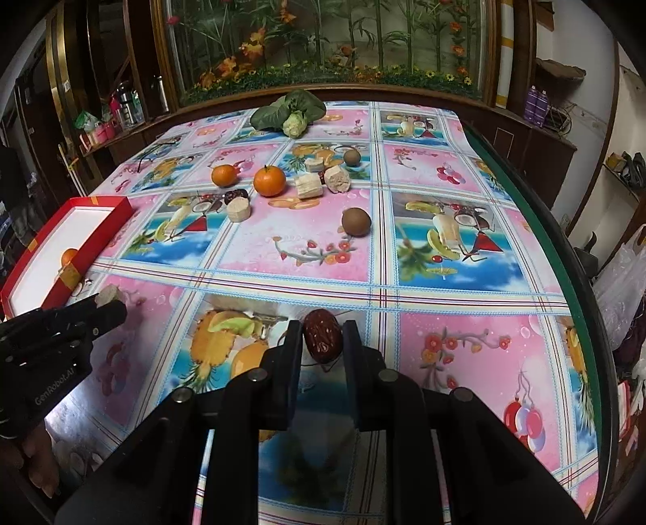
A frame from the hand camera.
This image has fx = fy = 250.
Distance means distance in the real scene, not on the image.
The distance from pixel [280, 64] to pixel [466, 106] is 0.988 meters.
Of pixel [456, 385] and pixel [280, 64], the one nearer the lens is pixel [456, 385].
Of pixel [194, 108] and pixel [384, 472], the one in front from the camera's view is pixel [384, 472].
The camera is separated from pixel [466, 106] by 0.891 meters.
The estimated distance from pixel [462, 197] to pixel [456, 385] is 0.215 meters.
Along the optical axis, pixel [379, 61] is offset behind pixel [462, 197] by 0.662 meters.
A string stretched from pixel [384, 472] to pixel [379, 61] would measure 1.427 meters.
